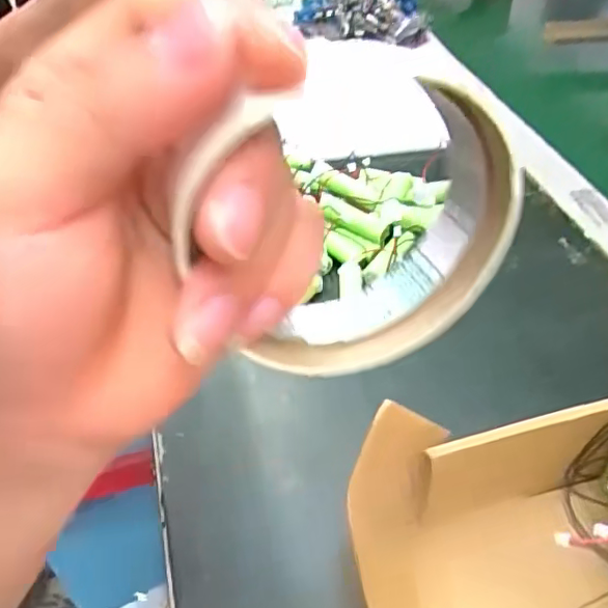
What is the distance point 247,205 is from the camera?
0.421ft

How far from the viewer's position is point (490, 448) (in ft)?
0.851

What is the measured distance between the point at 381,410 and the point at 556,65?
1.953 feet

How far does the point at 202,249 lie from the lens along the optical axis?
0.130 metres

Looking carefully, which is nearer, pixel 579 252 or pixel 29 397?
pixel 29 397

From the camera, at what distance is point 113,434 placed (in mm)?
161

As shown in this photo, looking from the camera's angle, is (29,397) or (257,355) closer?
(29,397)

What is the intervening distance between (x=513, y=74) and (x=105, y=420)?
70.5 cm

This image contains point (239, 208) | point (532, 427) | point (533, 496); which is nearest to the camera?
point (239, 208)

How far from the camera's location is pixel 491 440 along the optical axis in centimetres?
25.7

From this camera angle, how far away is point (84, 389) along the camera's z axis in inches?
5.61

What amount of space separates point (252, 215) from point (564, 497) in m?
0.239

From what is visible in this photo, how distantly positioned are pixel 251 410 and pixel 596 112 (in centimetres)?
58.9

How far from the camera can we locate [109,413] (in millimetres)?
152

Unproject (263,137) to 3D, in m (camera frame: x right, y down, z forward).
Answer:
(-0.009, -0.035, 0.129)

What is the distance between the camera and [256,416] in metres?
0.329

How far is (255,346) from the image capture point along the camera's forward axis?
16.0 cm

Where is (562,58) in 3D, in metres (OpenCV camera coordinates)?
(0.290, -0.275, 0.694)

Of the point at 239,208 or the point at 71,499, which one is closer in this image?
the point at 239,208

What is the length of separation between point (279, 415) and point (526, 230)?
0.238m

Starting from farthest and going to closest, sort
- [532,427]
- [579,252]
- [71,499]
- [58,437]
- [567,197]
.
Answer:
1. [567,197]
2. [579,252]
3. [532,427]
4. [71,499]
5. [58,437]

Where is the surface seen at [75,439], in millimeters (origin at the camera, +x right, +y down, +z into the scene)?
(-57, 34, 155)

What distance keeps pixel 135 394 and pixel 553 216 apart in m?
0.388
